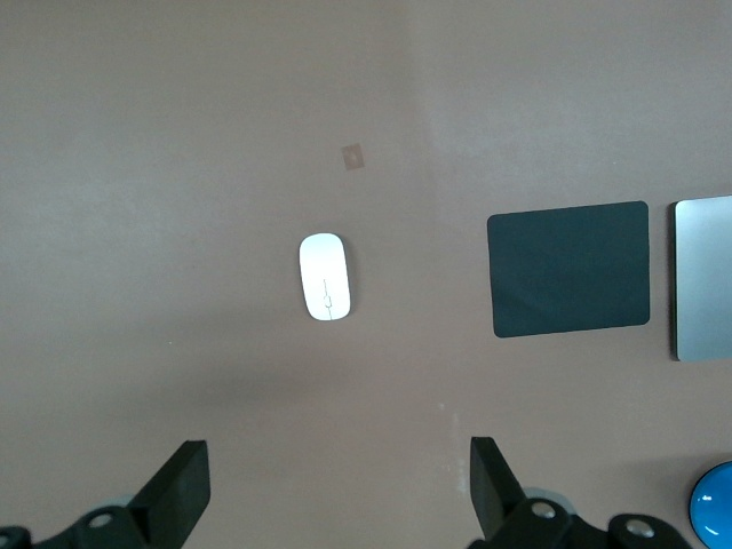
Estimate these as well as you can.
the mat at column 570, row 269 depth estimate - 56.9cm.
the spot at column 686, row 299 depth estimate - 57.0cm.
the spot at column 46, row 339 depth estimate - 59.0cm.
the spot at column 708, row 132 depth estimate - 54.7cm.
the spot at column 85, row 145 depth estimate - 55.8cm.
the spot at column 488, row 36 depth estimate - 53.6cm.
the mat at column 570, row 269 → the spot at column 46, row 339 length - 70.0cm.
